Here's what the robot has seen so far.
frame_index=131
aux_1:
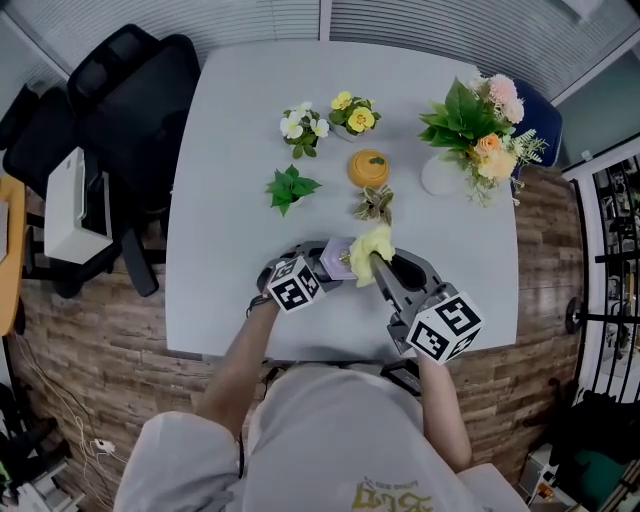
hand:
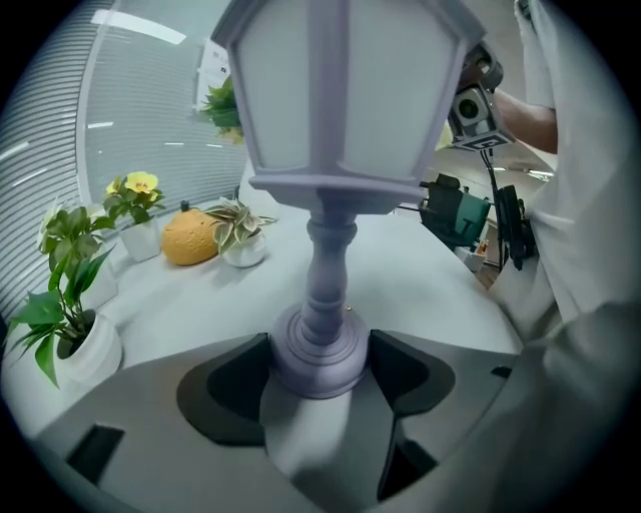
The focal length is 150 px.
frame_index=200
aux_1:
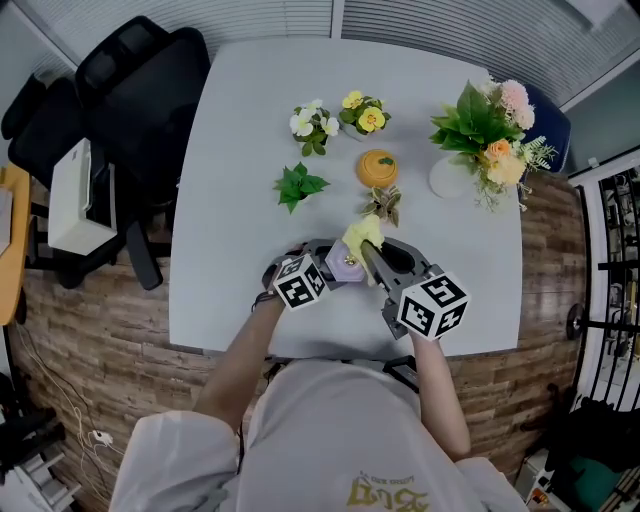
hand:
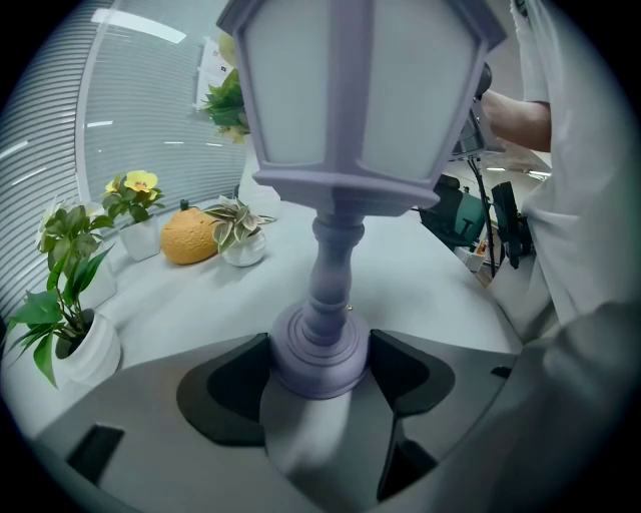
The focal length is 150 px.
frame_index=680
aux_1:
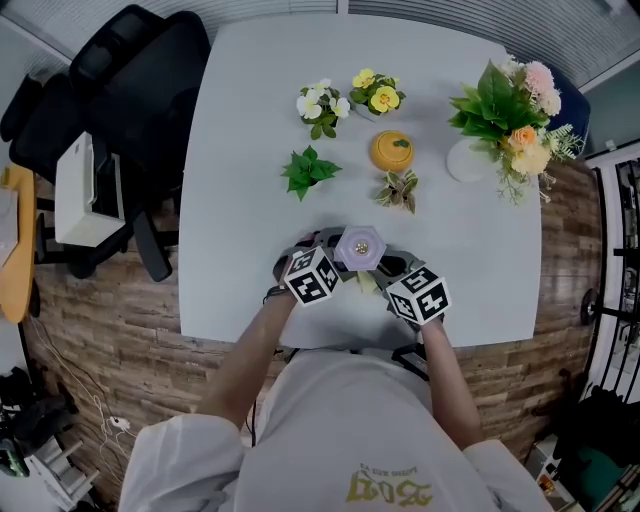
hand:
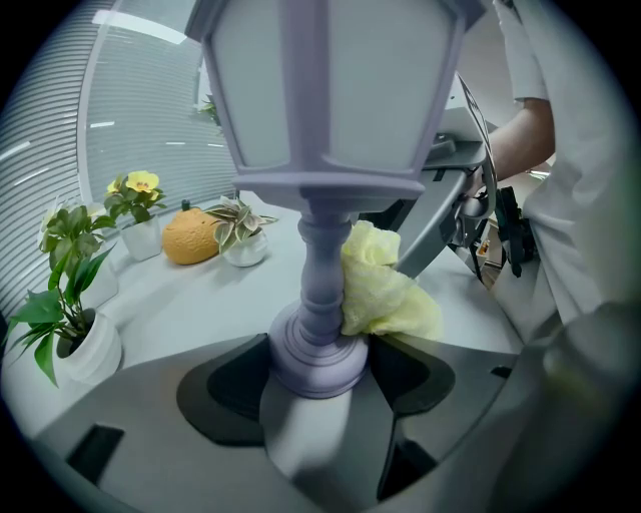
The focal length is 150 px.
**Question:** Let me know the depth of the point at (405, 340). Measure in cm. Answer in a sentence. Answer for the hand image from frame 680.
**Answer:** The range from the camera to the point at (405, 340) is 6.2 cm.

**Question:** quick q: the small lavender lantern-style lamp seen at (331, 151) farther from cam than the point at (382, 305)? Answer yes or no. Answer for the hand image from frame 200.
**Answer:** no

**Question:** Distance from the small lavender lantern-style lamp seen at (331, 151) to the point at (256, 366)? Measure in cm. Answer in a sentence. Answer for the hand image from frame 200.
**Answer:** The distance separating the point at (256, 366) and the small lavender lantern-style lamp seen at (331, 151) is roughly 11.8 cm.

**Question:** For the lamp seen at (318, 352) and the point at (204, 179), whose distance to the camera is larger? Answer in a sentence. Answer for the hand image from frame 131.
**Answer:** Ranking the lamp seen at (318, 352) and the point at (204, 179) by depth, the farther comes out as the point at (204, 179).

